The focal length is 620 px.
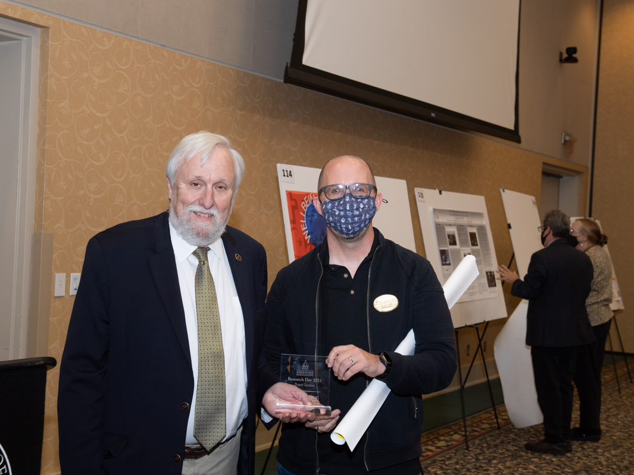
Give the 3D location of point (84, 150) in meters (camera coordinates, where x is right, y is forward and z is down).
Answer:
(-1.20, 3.16, -0.45)

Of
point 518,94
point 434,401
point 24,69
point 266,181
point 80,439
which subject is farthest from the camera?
point 518,94

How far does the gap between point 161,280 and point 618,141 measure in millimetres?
9042

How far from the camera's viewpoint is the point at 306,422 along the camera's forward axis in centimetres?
173

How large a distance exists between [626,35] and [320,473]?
943 cm

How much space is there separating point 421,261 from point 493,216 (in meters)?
5.38

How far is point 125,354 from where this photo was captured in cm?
163

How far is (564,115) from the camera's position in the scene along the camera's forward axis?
8522 millimetres

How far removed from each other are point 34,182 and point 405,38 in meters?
3.06

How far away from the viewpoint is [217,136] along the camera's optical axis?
1782 mm

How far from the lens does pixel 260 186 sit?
4.17 m

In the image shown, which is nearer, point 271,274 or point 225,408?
point 225,408

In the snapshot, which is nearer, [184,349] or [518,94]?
[184,349]

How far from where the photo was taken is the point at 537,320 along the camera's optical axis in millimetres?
4535

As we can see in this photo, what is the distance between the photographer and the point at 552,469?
13.8ft

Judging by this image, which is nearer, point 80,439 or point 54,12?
point 80,439

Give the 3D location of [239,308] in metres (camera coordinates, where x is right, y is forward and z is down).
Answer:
(-0.23, 1.84, 0.21)

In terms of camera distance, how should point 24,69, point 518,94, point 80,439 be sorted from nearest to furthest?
1. point 80,439
2. point 24,69
3. point 518,94

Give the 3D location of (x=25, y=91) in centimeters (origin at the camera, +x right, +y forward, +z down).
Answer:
(-142, 299, -71)

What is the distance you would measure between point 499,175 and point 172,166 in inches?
231

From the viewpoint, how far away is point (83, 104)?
10.3 ft

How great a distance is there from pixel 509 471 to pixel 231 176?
3285mm

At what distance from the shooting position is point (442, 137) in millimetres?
6086
